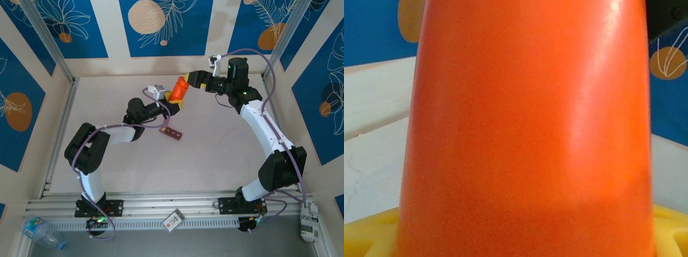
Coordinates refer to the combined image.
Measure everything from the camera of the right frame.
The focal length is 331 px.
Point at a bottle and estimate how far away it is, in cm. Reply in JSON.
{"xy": [527, 105], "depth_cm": 5.4}
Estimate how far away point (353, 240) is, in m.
0.07
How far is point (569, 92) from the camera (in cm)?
5.5
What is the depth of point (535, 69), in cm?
5.5
